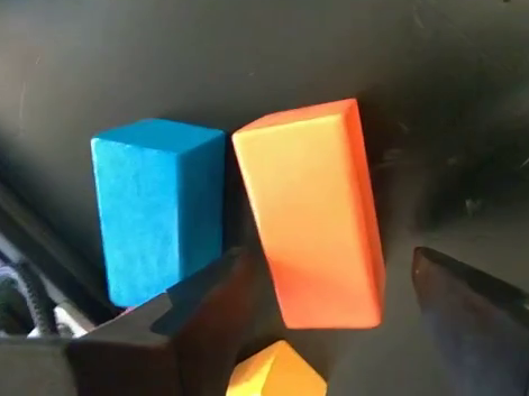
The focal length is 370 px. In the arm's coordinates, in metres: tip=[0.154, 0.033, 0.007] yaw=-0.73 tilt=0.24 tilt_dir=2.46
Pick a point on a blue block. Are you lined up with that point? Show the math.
Blue block: at (156, 205)
Spot straight below the gripper: (333, 261)
Gap right in the picture ≈ -0.047 m
Gap up in the picture ≈ 0.020 m
Picture right, in the arm's axes = (cos(yaw), sin(yaw)) = (cos(-0.73), sin(-0.73)) = (0.745, -0.667)
Picture up, in the arm's axes = (-sin(yaw), cos(yaw)) = (0.667, 0.745)
Move = gap right · picture right + gap up · picture up = -0.047 · (0.745, -0.667) + 0.020 · (0.667, 0.745) = (-0.022, 0.046) m
New position = tip + move = (0.154, 0.033) + (-0.022, 0.046) = (0.132, 0.079) m
Distance to move = √((-0.022)² + 0.046²) = 0.051 m
Lined up (within 0.02 m)? 0.051 ≥ 0.02, so no
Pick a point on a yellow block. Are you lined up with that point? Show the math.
Yellow block: at (273, 373)
Spot straight below the gripper: (333, 261)
Gap right in the picture ≈ -0.022 m
Gap up in the picture ≈ -0.052 m
Picture right, in the arm's axes = (cos(yaw), sin(yaw)) = (cos(-0.73), sin(-0.73)) = (0.745, -0.667)
Picture up, in the arm's axes = (-sin(yaw), cos(yaw)) = (0.667, 0.745)
Move = gap right · picture right + gap up · picture up = -0.022 · (0.745, -0.667) + (-0.052) · (0.667, 0.745) = (-0.051, -0.024) m
New position = tip + move = (0.154, 0.033) + (-0.051, -0.024) = (0.103, 0.009) m
Distance to move = √((-0.051)² + (-0.024)²) = 0.056 m
Lined up (within 0.02 m)? 0.056 ≥ 0.02, so no
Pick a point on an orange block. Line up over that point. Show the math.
Orange block: at (313, 211)
Spot straight below the gripper: (333, 261)
Gap right in the picture ≈ -0.002 m
Gap up in the picture ≈ 0.023 m
Picture right, in the arm's axes = (cos(yaw), sin(yaw)) = (cos(-0.73), sin(-0.73)) = (0.745, -0.667)
Picture up, in the arm's axes = (-sin(yaw), cos(yaw)) = (0.667, 0.745)
Move = gap right · picture right + gap up · picture up = -0.002 · (0.745, -0.667) + 0.023 · (0.667, 0.745) = (0.014, 0.018) m
New position = tip + move = (0.154, 0.033) + (0.014, 0.018) = (0.168, 0.051) m
Distance to move = √(0.014² + 0.018²) = 0.023 m
Lined up before the move (within 0.02 m)? 0.023 ≥ 0.02, so no
